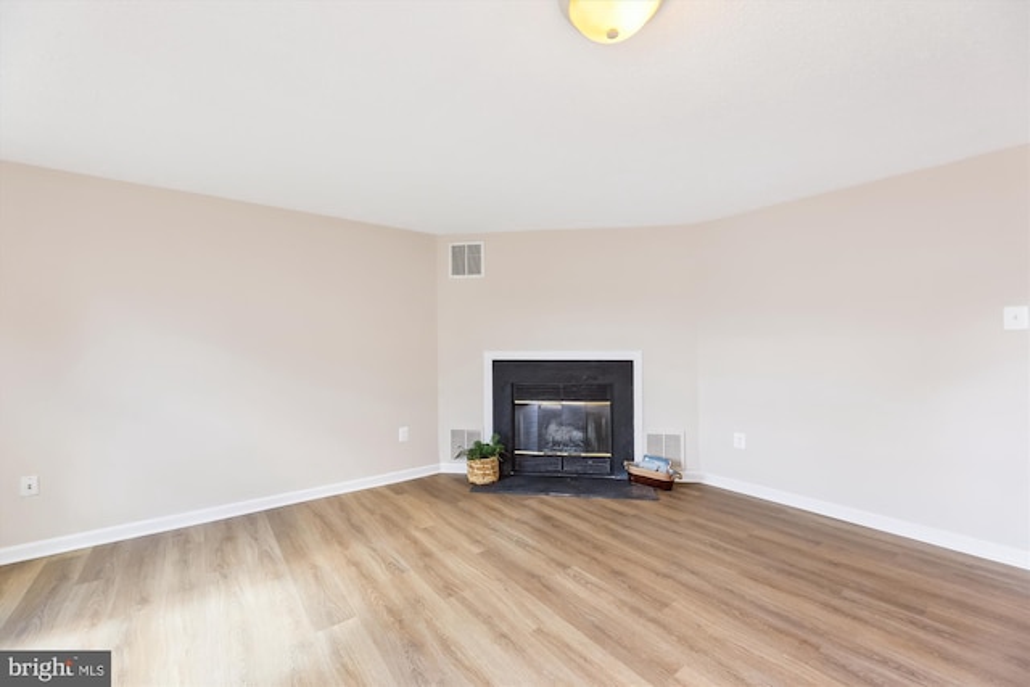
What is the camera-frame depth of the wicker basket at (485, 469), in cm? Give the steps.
Edges: (466, 471), (499, 471)
Actual span parallel to the image plane: about 28.0 cm
Span in pixels = 499 - 466 = 33 px
Focal length: about 380 px
Distance from the camera = focal length * actual span / span in pixels = 380 * 28.0 / 33 = 322.4 cm
